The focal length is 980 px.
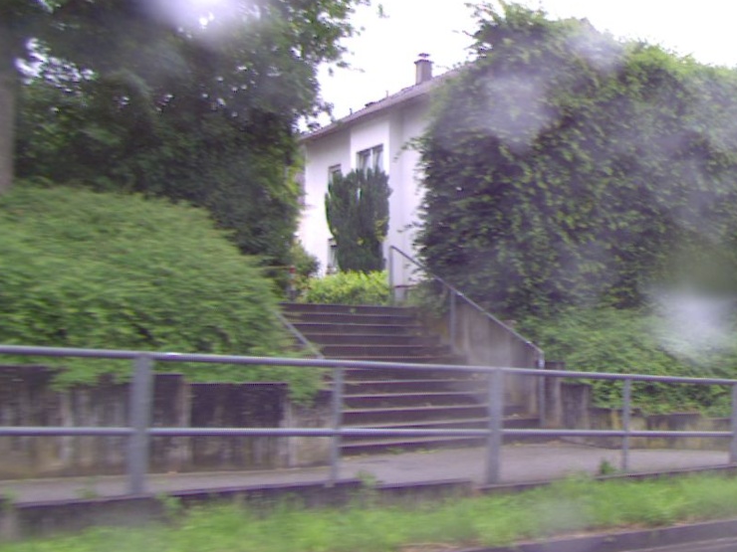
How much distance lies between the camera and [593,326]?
489 inches

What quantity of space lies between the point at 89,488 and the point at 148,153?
1028 centimetres

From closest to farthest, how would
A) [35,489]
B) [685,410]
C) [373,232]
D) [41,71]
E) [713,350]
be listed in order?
[35,489] → [685,410] → [713,350] → [41,71] → [373,232]

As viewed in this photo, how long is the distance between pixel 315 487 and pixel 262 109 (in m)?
10.7

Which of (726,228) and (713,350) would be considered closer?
(713,350)

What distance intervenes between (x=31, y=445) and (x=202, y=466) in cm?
141

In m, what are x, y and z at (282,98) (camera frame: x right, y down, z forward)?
(-1.41, -2.92, 17.57)

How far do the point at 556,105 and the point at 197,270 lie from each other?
603cm

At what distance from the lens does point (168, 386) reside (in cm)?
931

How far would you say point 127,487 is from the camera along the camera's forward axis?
7073 mm

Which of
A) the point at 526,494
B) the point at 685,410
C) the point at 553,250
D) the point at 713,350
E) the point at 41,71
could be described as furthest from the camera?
the point at 41,71

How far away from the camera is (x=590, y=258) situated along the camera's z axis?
13938 millimetres

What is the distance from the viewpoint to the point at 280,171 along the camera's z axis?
59.7ft

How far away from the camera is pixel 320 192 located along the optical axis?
3992 cm

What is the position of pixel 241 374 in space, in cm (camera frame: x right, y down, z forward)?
(-117, 91, 965)

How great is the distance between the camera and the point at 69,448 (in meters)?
9.00

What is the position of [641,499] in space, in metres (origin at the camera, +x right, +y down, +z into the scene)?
(2.29, 1.81, 7.90)

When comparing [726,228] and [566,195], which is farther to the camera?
[726,228]

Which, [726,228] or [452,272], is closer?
[452,272]

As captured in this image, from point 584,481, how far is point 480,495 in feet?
3.24

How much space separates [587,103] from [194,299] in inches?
265

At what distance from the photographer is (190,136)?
1673 centimetres

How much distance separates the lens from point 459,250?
14.2 meters
